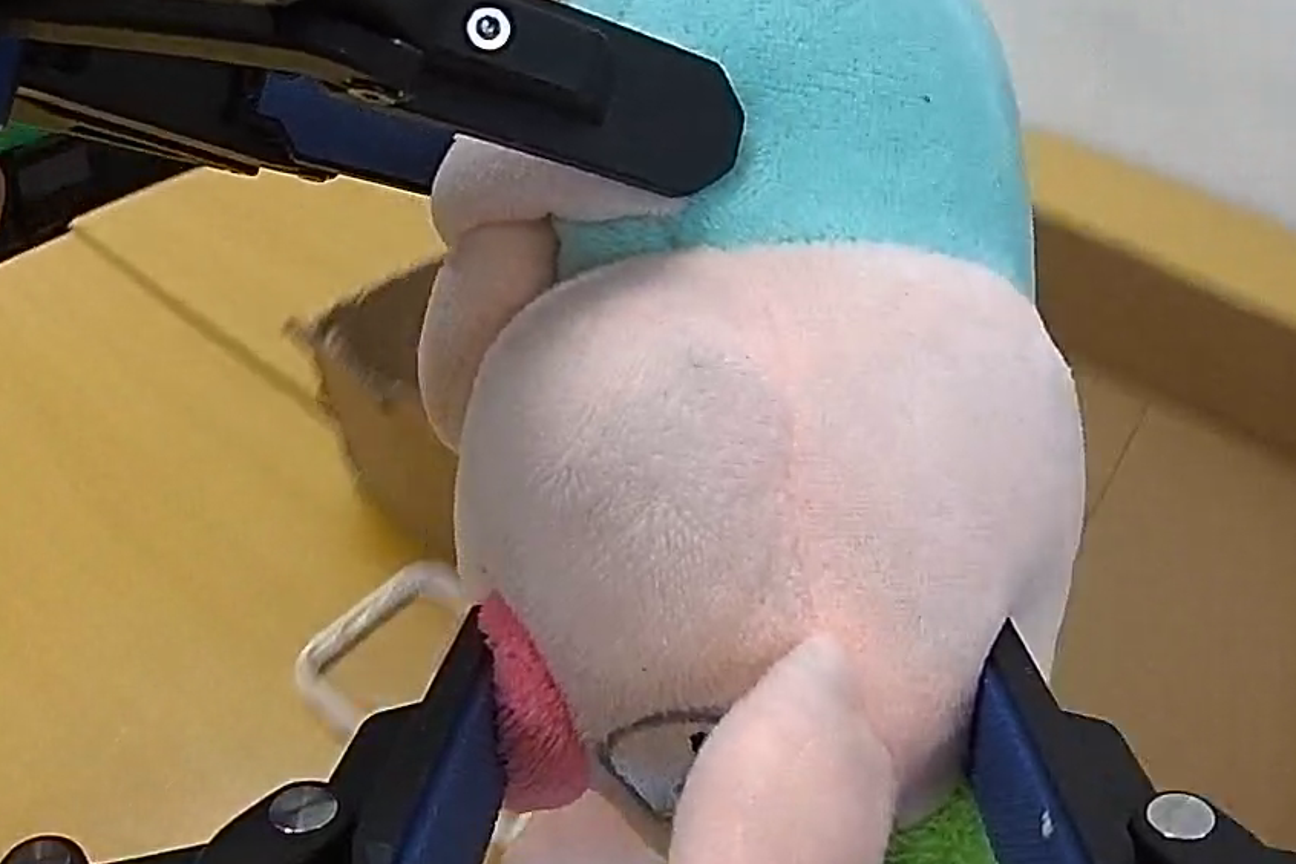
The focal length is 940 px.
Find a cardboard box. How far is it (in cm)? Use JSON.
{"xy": [1278, 625], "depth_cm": 36.5}
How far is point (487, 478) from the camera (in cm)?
11.0
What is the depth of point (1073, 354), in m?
0.519
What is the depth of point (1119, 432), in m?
0.475
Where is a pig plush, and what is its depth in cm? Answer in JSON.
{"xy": [766, 438], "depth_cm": 10.4}
